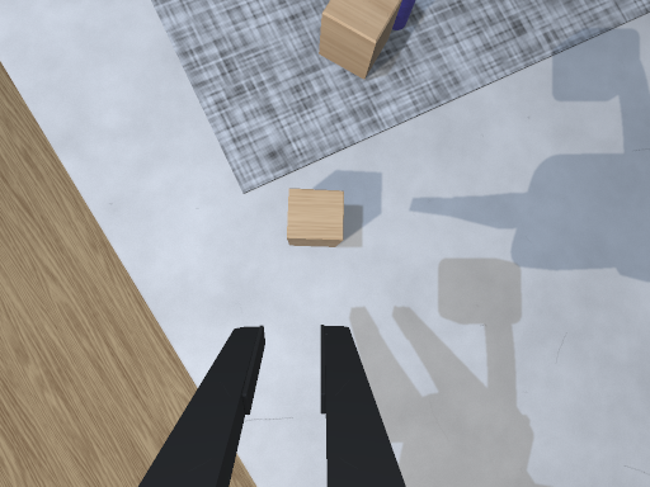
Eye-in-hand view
Report the depth value at the spot at (50,384). In inches, please.
Around 38.8 in.
From where this photo was taken, how far away is the cube near (356,32), in inches?
The camera is 8.3 in from the cube near (356,32).
What distance is the block near (315,217) from the camera at, in inches?
Its depth is about 7.6 in.
I'd like the distance from the camera to the cylinder near (403,14). In inches, please.
9.6 in, roughly.
Estimate how far the cube near (356,32) lies from the spot at (268,188) in the physical scene. In inches, please.
About 4.7 in.
